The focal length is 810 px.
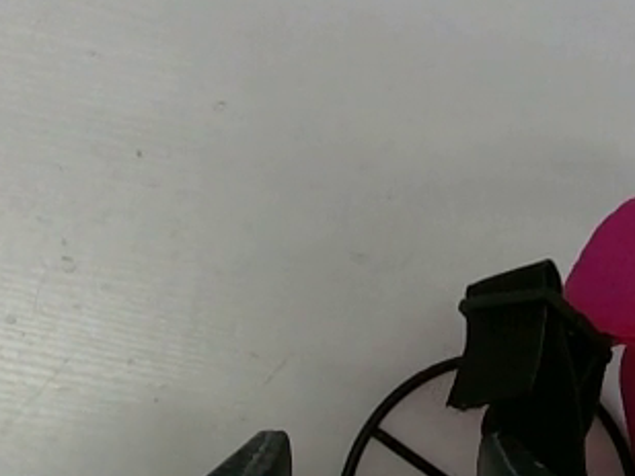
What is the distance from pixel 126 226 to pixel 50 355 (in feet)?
0.191

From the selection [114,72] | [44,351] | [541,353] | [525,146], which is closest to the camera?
[541,353]

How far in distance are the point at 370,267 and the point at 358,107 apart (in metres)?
0.071

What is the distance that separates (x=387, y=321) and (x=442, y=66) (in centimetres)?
12.0

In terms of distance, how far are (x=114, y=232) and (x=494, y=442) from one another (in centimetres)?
23.0

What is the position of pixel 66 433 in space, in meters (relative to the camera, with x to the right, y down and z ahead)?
(-0.095, 0.075, 0.309)

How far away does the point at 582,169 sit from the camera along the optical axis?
1.246 feet

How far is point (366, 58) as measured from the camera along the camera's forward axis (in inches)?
14.45

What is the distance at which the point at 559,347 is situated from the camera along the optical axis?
0.496ft

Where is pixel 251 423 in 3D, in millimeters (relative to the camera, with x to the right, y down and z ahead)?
(-26, 75, 324)

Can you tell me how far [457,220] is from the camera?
14.21 inches

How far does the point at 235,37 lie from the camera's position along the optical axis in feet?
1.168

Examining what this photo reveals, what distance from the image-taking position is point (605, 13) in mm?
399

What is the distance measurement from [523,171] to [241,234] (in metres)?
0.133

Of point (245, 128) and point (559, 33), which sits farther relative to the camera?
point (559, 33)

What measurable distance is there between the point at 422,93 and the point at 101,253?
15.5 cm

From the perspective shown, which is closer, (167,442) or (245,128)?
(167,442)

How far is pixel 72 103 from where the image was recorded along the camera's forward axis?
0.336 meters

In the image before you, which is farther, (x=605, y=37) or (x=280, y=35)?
(x=605, y=37)

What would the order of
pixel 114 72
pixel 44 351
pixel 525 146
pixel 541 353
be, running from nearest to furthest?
pixel 541 353 → pixel 44 351 → pixel 114 72 → pixel 525 146

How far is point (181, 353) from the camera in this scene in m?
0.325

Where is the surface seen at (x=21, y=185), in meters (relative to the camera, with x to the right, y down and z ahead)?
(-0.113, -0.019, 0.326)

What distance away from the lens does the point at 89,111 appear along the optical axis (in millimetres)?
337
